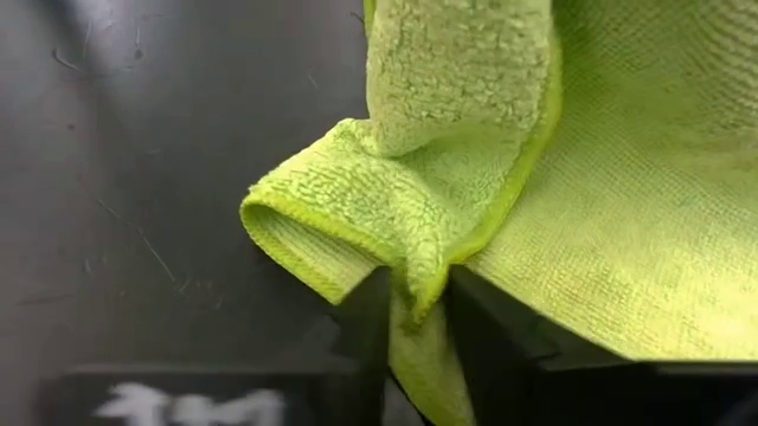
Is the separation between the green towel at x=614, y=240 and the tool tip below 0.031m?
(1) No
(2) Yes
(1) No
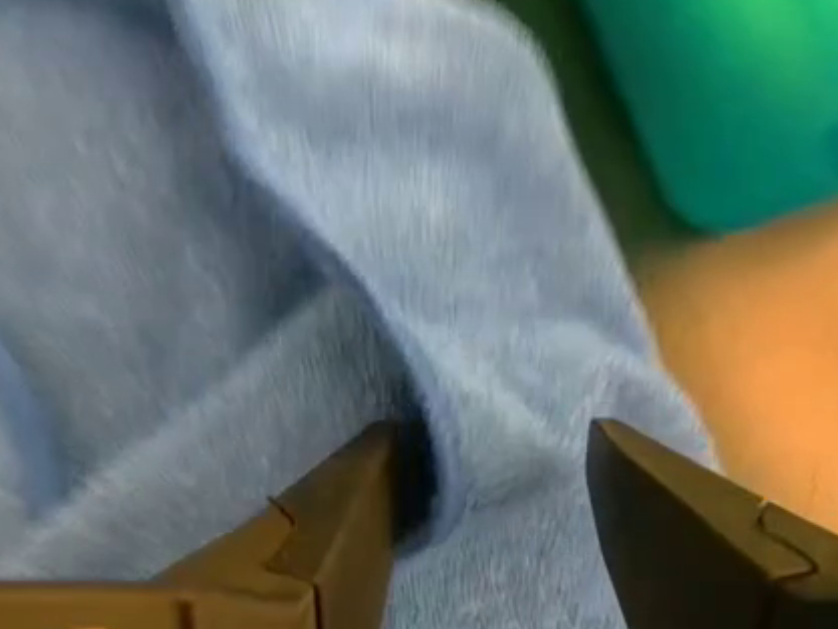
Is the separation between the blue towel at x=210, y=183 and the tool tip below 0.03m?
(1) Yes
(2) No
(2) No
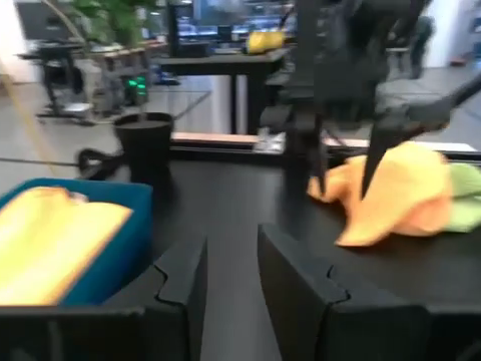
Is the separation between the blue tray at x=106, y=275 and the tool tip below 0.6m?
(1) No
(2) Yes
(2) Yes
